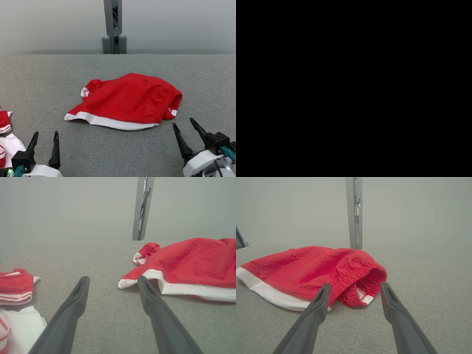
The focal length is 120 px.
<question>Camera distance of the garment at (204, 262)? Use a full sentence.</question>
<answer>The range from the camera to the garment at (204, 262) is 0.233 m.</answer>
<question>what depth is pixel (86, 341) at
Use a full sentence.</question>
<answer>From the lens, pixel (86, 341) is about 0.158 m away.</answer>
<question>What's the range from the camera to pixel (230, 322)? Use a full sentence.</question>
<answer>Seen from the camera, pixel (230, 322) lies at a depth of 0.180 m.</answer>
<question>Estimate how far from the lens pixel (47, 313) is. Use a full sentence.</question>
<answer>Pixel (47, 313) has a depth from the camera of 0.185 m.</answer>
